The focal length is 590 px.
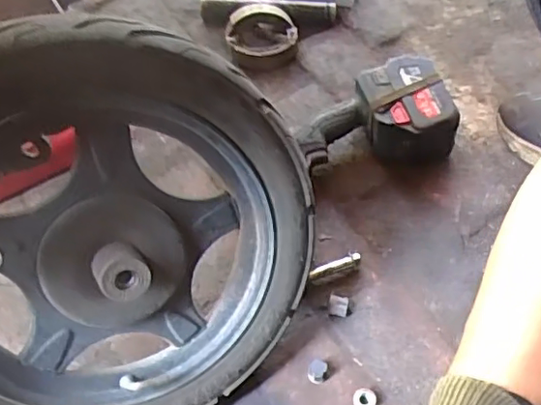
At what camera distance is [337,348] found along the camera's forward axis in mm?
615

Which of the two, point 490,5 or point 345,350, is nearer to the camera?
point 345,350

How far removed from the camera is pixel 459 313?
0.626 meters

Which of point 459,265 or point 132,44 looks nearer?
point 132,44

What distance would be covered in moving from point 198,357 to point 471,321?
294mm

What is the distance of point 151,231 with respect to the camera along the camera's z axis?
49.8cm

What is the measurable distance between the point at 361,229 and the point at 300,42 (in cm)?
33.5

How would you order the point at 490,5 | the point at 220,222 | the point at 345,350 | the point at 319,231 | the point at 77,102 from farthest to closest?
1. the point at 490,5
2. the point at 319,231
3. the point at 345,350
4. the point at 220,222
5. the point at 77,102

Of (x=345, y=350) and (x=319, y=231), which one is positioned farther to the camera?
(x=319, y=231)

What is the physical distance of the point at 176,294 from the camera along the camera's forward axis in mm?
529

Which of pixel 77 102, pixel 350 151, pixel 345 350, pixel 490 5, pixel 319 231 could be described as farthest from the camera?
pixel 490 5

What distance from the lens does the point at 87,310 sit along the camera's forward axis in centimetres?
49.2

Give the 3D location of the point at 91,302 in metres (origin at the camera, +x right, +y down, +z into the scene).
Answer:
(-0.141, 0.082, 0.492)

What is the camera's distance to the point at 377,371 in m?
0.599

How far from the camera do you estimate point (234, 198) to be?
1.769 feet

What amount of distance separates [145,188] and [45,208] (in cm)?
7.4

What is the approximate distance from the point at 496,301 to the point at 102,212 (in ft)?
0.993

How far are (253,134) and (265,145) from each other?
1.4cm

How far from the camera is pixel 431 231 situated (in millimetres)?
695

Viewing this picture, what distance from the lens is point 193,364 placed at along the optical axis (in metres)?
0.556

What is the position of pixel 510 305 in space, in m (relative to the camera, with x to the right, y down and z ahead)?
(0.142, 0.061, 0.331)

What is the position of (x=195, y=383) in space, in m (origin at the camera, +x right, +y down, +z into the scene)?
(-0.070, 0.170, 0.554)

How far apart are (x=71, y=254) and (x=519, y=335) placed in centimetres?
33.5
